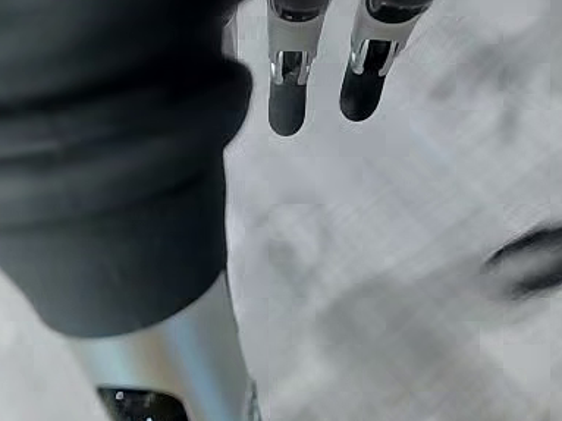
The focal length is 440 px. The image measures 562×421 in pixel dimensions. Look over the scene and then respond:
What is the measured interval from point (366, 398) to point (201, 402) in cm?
50.3

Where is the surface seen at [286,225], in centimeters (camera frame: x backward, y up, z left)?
(-55.5, -1.8, -0.7)

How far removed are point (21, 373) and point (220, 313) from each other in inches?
33.07

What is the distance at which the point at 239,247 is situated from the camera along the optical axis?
1.895 ft

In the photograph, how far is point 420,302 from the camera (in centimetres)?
50.9

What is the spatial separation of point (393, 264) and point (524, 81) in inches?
9.69

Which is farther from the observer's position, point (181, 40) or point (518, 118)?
point (518, 118)

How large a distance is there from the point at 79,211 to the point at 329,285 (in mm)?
498

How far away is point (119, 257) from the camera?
6.5 cm

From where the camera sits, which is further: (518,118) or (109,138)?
(518,118)

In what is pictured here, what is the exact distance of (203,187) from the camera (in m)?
0.069

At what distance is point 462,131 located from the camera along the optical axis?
497mm

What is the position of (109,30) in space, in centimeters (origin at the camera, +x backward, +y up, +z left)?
(-5.3, 2.3, 2.1)

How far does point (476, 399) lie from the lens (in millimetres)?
495

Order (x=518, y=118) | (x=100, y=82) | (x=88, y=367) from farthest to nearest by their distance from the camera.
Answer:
(x=518, y=118), (x=88, y=367), (x=100, y=82)

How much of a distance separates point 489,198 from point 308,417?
1.098ft

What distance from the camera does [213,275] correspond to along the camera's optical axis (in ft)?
0.245

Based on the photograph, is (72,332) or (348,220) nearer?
(72,332)

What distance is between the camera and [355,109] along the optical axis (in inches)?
6.09

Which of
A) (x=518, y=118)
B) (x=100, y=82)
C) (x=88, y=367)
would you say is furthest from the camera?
(x=518, y=118)

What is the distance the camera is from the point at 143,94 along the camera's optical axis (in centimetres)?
5.9

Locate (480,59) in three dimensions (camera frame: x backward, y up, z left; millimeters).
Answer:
(-507, 171, -224)

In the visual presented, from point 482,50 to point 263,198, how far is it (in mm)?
305
